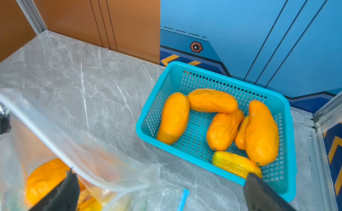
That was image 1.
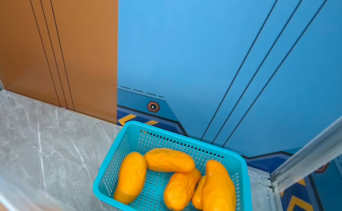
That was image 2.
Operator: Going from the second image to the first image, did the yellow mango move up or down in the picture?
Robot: Up.
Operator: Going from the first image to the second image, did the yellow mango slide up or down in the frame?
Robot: Down.
